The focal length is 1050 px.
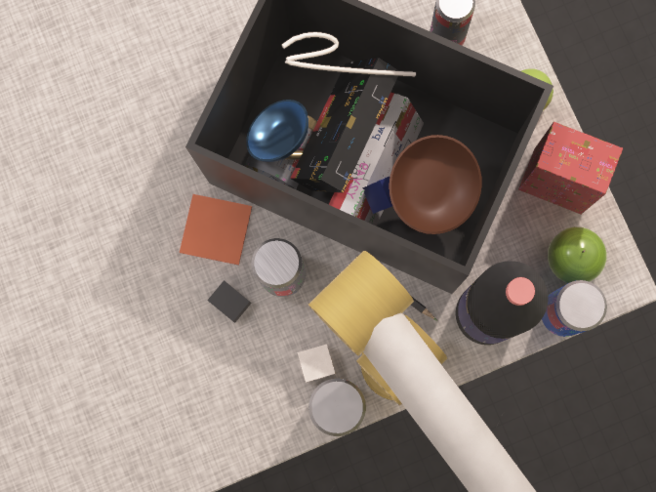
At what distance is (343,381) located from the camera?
1.361 metres

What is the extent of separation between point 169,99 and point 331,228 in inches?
13.00

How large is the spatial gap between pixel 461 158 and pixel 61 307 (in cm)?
59.7

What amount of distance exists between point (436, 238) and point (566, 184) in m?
0.207

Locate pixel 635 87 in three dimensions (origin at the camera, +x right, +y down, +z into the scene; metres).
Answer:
(0.625, -0.323, 2.137)

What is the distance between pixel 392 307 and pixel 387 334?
0.029m

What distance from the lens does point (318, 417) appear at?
135.4cm

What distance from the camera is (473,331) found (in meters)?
1.369

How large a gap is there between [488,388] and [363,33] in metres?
0.901

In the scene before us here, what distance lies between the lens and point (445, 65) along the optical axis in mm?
1378

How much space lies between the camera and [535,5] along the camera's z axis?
2167 mm

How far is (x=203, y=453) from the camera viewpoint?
145.9 cm

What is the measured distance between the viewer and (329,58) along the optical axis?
60.41 inches

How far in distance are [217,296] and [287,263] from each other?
145mm

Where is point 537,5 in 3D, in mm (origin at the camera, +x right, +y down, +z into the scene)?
(432, -496, 2167)

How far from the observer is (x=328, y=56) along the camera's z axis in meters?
1.535

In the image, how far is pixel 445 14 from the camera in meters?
1.403

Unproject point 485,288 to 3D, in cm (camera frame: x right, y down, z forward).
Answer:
(18.4, 5.0, 123.0)
